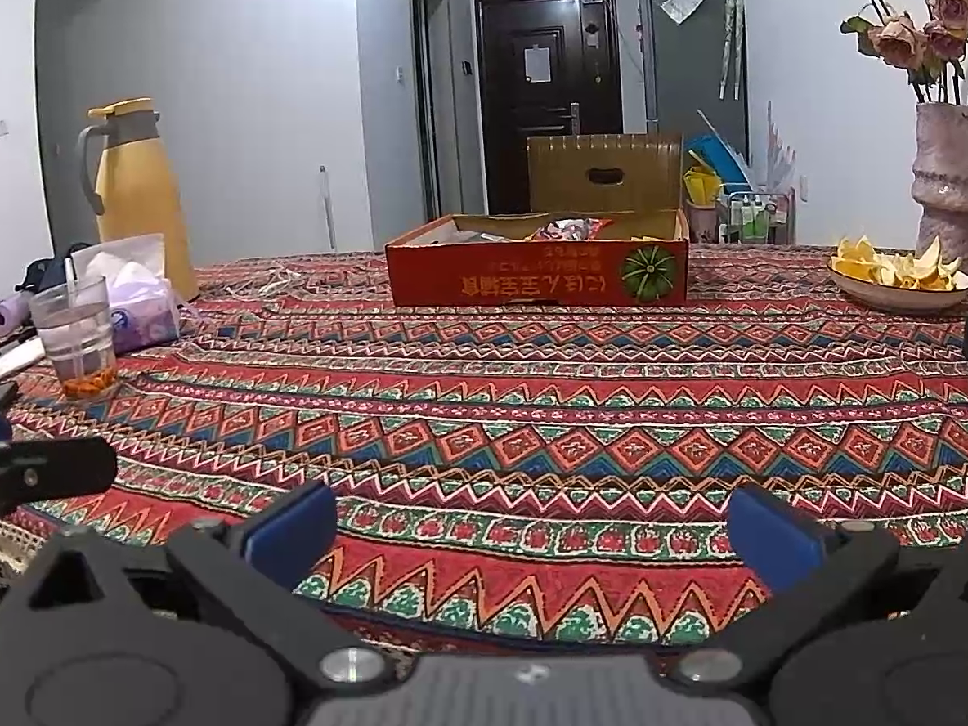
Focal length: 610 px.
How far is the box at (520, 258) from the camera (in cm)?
65.3
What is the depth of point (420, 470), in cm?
34.6
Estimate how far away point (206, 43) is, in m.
2.82
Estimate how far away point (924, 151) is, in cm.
68.3
